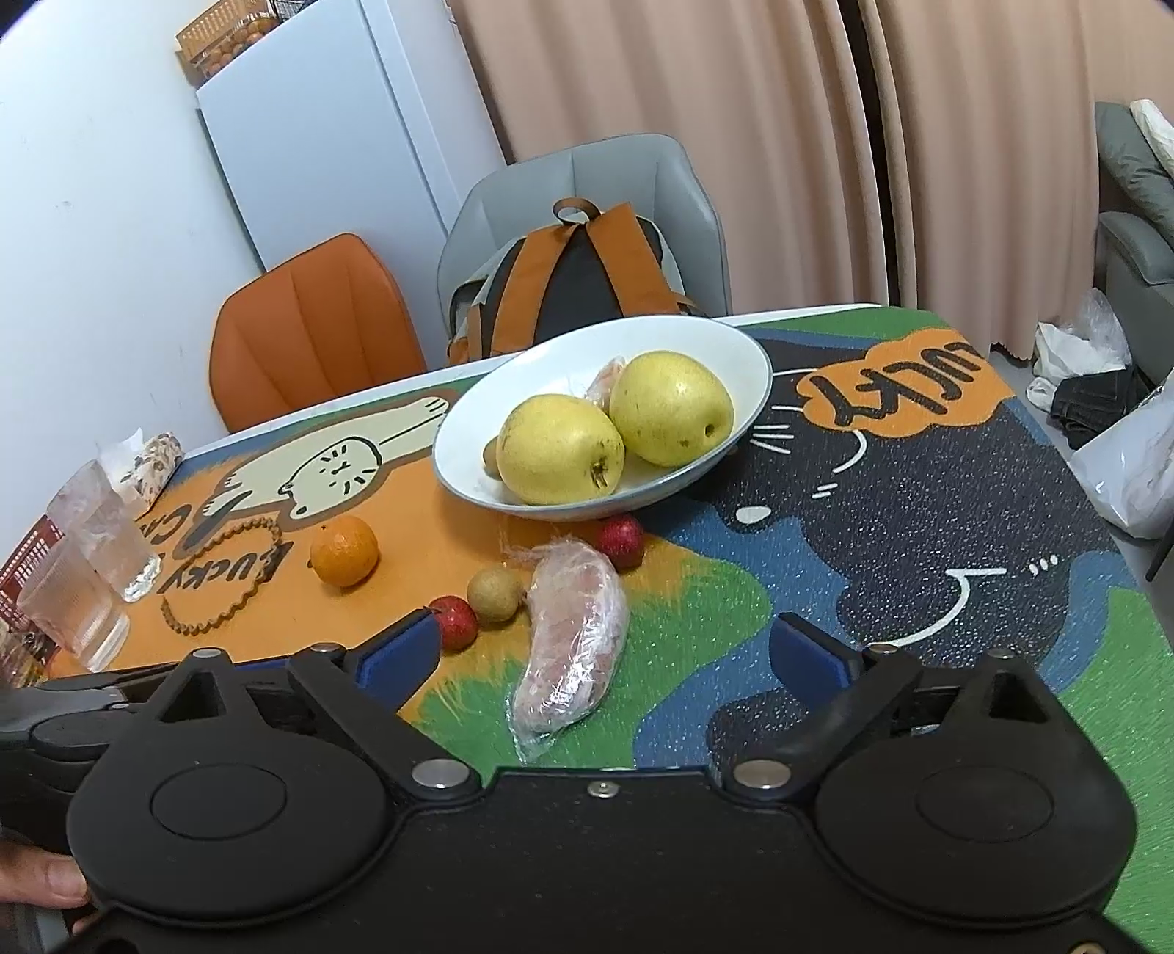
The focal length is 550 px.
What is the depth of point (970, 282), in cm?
128.0
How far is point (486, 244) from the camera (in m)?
0.812
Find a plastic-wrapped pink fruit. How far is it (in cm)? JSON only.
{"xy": [577, 601], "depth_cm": 22.1}
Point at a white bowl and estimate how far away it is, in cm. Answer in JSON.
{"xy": [564, 365], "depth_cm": 39.1}
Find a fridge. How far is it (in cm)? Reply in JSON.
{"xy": [352, 120], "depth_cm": 84.3}
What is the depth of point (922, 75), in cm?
92.6
